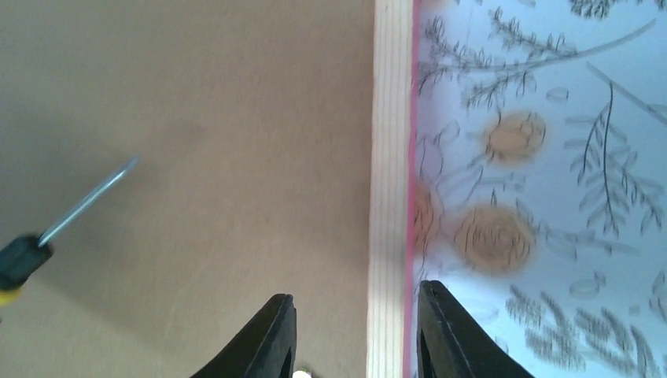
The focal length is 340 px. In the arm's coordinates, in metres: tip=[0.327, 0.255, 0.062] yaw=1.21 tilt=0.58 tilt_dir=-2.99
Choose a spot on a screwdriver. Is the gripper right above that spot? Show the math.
Screwdriver: pixel (26, 252)
Spot straight below the gripper: (375, 282)
Error right in the picture ≈ -0.121 m
Error up in the picture ≈ 0.014 m
Picture right, in the arm's axes = (cos(yaw), sin(yaw)) = (cos(1.21), sin(1.21)) = (0.353, 0.936)
Picture up, in the arm's axes = (-sin(yaw), cos(yaw)) = (-0.936, 0.353)
Move = error right * picture right + error up * picture up = -0.121 * (0.353, 0.936) + 0.014 * (-0.936, 0.353) = (-0.056, -0.108) m
Goal = tip + move = (0.327, 0.255) + (-0.056, -0.108) = (0.271, 0.147) m
Distance to move = sqrt((-0.056)^2 + (-0.108)^2) = 0.122 m
Lined up (within 0.02 m)? 0.122 >= 0.02, so no
